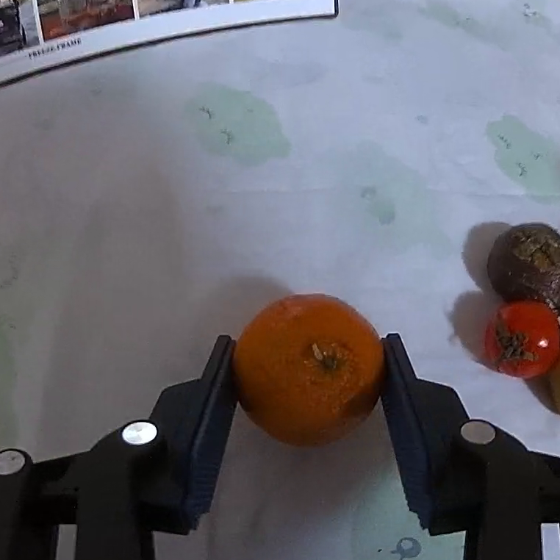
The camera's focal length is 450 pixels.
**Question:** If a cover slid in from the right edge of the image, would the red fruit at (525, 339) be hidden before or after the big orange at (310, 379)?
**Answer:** Before.

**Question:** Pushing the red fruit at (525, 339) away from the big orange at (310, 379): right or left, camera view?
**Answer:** Right.

